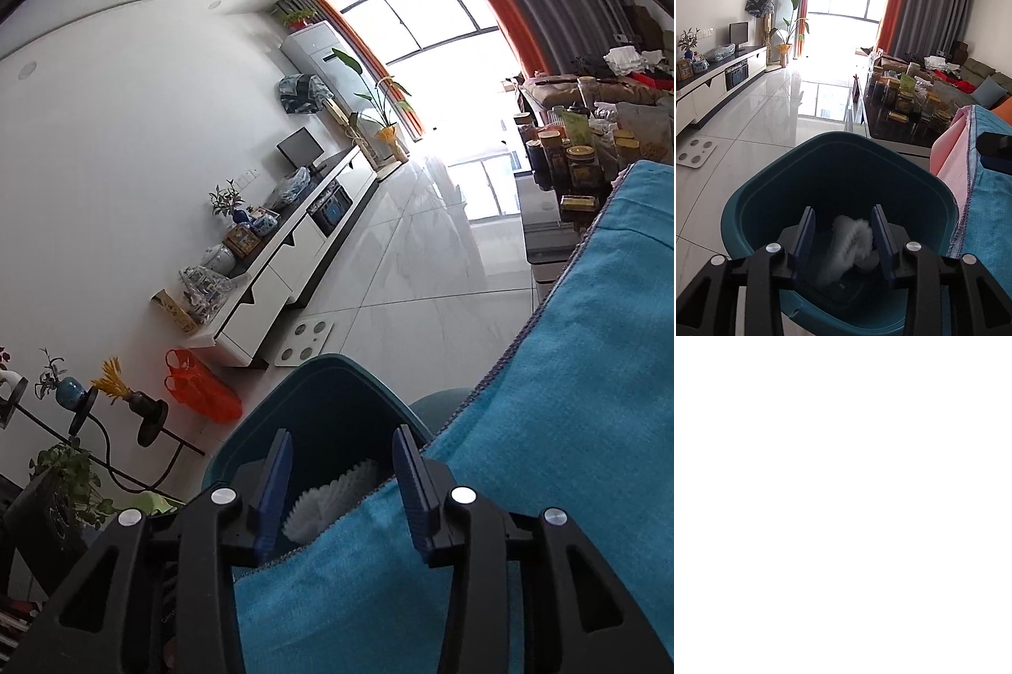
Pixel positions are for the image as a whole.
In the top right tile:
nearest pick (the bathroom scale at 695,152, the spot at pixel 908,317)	the spot at pixel 908,317
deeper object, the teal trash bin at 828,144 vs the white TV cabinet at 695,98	the white TV cabinet
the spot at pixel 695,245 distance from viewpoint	61.5 centimeters
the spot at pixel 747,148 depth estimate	114.7 centimeters
